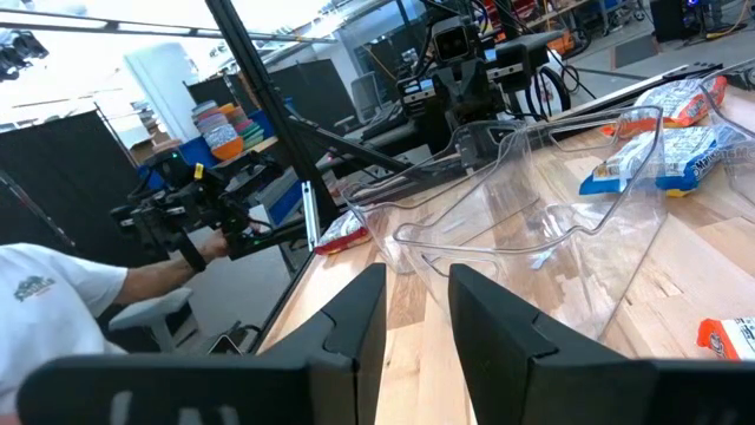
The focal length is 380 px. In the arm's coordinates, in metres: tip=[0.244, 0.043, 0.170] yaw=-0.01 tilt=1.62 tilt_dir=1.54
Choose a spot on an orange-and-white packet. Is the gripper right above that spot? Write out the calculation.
Orange-and-white packet: at (724, 335)
Where the gripper would land: below the picture
Error right in the picture ≈ 0.141 m
Error up in the picture ≈ 0.090 m
Picture right, in the arm's axes = (cos(yaw), sin(yaw)) = (cos(-0.01), sin(-0.01)) = (1.000, -0.010)
Picture up, in the arm's axes = (-sin(yaw), cos(yaw)) = (0.010, 1.000)
Move = error right × picture right + error up × picture up = 0.141 × (1.000, -0.010) + 0.090 × (0.010, 1.000) = (0.142, 0.089) m
Target = tip + move = (0.244, 0.043) + (0.142, 0.089) = (0.386, 0.132) m
Distance to move = √(0.142² + 0.089²) = 0.168 m
Lined up (within 0.02 m)? 0.168 ≥ 0.02, so no
